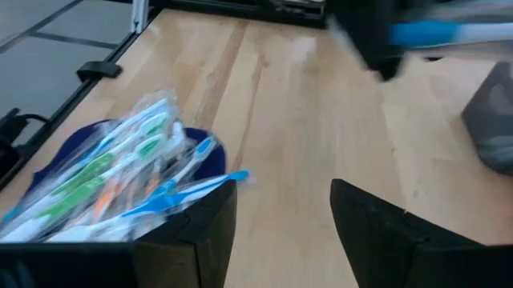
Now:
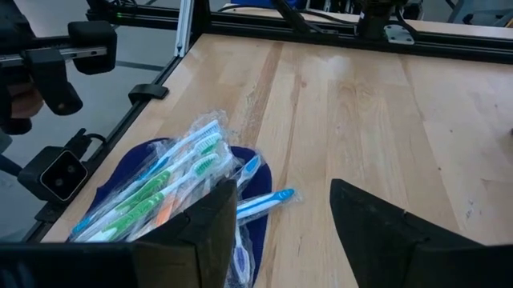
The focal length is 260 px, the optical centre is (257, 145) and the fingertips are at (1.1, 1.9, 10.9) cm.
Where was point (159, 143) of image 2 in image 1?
[106, 124]
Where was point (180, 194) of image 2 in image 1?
[124, 177]
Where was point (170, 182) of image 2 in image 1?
[112, 165]
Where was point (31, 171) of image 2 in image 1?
out of view
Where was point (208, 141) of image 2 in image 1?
[155, 121]
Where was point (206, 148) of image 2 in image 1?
[152, 128]
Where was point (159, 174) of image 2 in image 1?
[101, 157]
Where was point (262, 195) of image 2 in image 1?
[214, 177]
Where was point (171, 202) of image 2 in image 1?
[114, 186]
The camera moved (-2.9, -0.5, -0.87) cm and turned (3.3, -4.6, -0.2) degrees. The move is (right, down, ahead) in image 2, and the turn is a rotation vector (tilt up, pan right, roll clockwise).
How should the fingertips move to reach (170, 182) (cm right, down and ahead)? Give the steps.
Same point in image 1: (112, 165)
Lens distortion: small
Without the rotation = (112, 165) rotated by (-3.3, 4.6, 0.2) degrees = (137, 179)
Parallax in x = 137 - 170 = -33 px
Pixels from centre = 137 - 257 = -120 px
Depth = (focal length * move right - pixels from centre * move ahead) / parallax = (260 * (-2.9) - (-120) * (-0.87)) / (-33) = (-754 - 104.4) / (-33) = -858.4 / (-33) = 26.0 cm
Right of the camera = (x - centre x) * depth / focal length = (170 - 257) * 26.0 / 260 = -8.7 cm
Down from the camera = (y - centre y) * depth / focal length = (182 - 145) * 26.0 / 260 = 3.7 cm
From the fingertips = (right, down, depth) - fingertips = (-8.7, 3.7, 26.0) - (1.1, 1.9, 10.9) = (-9.8, 1.8, 15.1) cm
Would the fingertips close on that exact spot? no
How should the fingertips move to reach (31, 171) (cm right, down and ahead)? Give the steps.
Same point in image 1: out of view, so can't triangulate
Estimated depth ≈ 24.9 cm
Right of the camera ≈ -22.0 cm
Down from the camera ≈ 2.6 cm
From the fingertips = (right, down, depth) - fingertips = (-22.0, 2.6, 24.9) - (1.1, 1.9, 10.9) = (-23.1, 0.7, 14.0) cm
Would the fingertips close on that exact spot? no
